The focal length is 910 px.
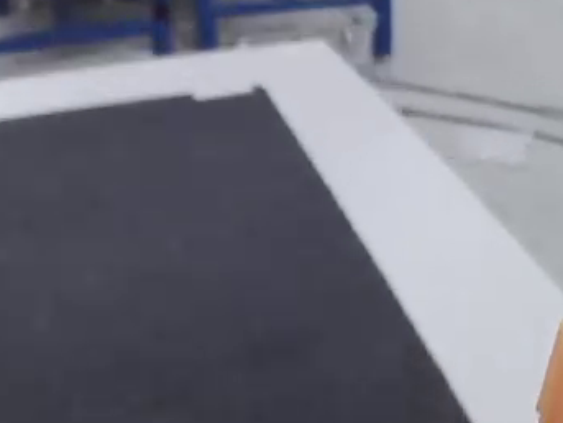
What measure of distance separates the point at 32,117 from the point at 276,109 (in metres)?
0.268

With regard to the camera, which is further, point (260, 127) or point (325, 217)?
point (260, 127)

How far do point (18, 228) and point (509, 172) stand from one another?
6.866 ft

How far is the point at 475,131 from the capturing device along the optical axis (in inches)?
113.47

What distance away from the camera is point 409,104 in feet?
10.177

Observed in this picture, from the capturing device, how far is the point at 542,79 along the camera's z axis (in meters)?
3.295

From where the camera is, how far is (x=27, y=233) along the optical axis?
0.727 metres

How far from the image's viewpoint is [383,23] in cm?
341.3

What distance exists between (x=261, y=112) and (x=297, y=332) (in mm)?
401

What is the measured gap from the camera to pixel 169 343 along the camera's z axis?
0.588 m

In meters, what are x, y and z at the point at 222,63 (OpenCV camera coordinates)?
(-0.072, -0.184, 1.110)

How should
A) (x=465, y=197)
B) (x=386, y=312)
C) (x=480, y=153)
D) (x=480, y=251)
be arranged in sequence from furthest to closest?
(x=480, y=153) > (x=465, y=197) > (x=480, y=251) > (x=386, y=312)

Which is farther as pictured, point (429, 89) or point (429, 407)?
point (429, 89)

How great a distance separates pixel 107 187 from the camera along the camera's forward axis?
2.621 ft

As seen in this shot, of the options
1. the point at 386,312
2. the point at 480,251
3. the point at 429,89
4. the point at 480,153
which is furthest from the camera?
the point at 429,89

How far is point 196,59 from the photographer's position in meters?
1.131

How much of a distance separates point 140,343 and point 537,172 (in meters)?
2.209

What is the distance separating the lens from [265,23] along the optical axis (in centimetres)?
376.9

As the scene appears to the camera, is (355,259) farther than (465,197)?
No

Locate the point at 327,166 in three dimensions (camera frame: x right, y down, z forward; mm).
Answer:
(42, -41, 832)

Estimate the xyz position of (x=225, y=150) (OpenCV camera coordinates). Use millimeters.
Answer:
(-53, -59, 863)

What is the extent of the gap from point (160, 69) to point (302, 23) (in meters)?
2.769

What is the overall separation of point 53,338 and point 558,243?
1.881 metres
